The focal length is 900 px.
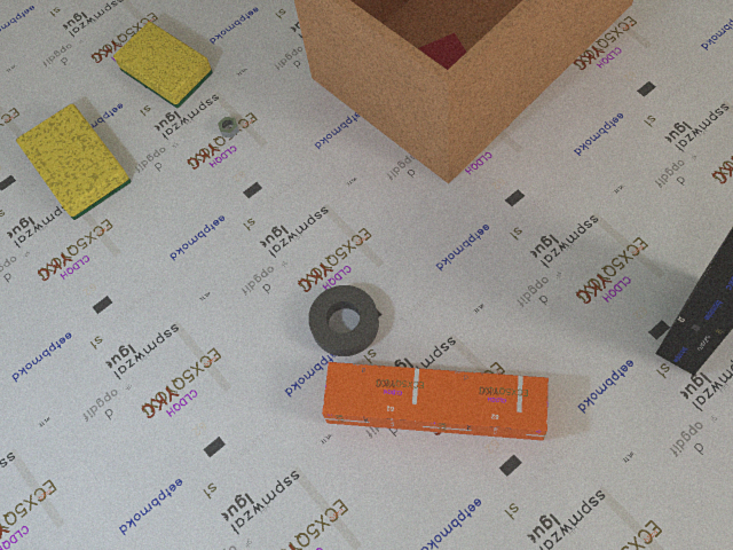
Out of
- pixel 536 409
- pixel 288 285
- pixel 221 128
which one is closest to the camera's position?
pixel 536 409

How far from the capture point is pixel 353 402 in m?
0.79

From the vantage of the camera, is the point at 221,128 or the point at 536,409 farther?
the point at 221,128

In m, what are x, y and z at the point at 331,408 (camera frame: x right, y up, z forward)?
(-0.031, -0.118, 0.791)

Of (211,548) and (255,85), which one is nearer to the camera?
(211,548)

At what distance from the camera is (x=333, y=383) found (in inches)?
31.50

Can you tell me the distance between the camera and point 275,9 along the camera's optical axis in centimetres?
102.4

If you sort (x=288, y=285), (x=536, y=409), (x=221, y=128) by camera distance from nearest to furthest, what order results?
1. (x=536, y=409)
2. (x=288, y=285)
3. (x=221, y=128)

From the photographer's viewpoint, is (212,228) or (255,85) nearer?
(212,228)

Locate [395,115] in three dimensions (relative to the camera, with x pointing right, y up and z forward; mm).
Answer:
(29, 158, 886)

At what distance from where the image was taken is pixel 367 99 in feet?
2.99

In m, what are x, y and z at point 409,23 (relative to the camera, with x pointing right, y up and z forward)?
(0.048, 0.279, 0.996)

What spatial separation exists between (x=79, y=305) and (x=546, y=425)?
468 mm

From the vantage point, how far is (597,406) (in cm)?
80.9

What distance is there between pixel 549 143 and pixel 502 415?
30.4 centimetres

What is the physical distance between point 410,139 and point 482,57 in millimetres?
147

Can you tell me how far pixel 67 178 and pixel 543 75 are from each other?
500mm

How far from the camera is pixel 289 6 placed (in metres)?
1.02

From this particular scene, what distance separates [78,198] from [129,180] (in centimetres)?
5.8

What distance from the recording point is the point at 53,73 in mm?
1013

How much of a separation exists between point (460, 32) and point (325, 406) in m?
0.45

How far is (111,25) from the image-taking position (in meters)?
1.03

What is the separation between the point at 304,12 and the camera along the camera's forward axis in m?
0.87
